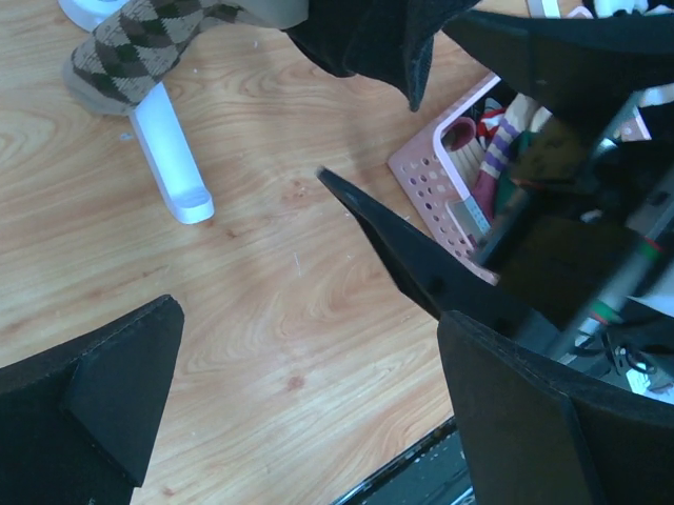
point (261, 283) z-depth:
38.8 cm
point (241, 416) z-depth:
37.0 cm
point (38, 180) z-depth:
31.0 cm
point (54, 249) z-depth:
31.1 cm
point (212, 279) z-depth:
36.7 cm
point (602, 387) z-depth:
8.7 cm
